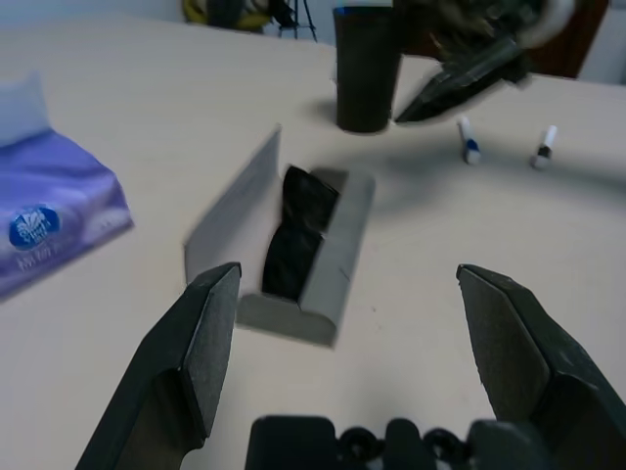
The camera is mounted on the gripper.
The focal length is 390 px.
Which is closest to the camera between pixel (119, 422) and the tall black cylindrical cup at (366, 69)? -> The nearer one is pixel (119, 422).
From where this photo was taken, how far away is pixel (165, 164)? Measure in centimetres. -> Roughly 35.6 centimetres.
which one closer to camera, pixel (390, 395) or pixel (586, 334)? -> Closer: pixel (390, 395)
Compute the depth of pixel (272, 226) in camera coordinates. Measure in centimetres. -> Roughly 28.1 centimetres from the viewpoint.
